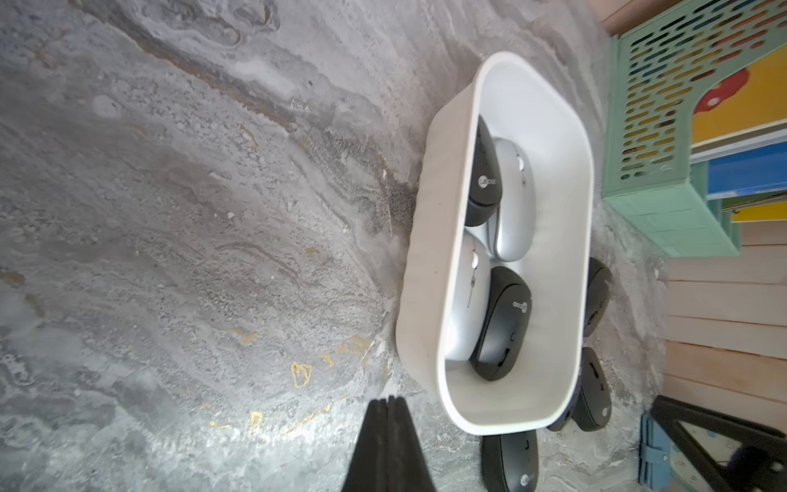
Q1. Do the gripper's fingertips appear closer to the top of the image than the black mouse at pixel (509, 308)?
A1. no

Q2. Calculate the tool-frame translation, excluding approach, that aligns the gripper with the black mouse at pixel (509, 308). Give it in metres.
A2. right by 0.106, down by 0.060

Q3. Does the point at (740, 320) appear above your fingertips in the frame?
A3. yes

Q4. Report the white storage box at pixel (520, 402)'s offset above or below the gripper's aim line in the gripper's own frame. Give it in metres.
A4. down by 0.111

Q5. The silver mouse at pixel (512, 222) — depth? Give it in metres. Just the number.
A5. 0.251

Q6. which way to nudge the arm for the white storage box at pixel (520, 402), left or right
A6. right

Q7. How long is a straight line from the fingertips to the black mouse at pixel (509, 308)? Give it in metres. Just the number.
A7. 0.177

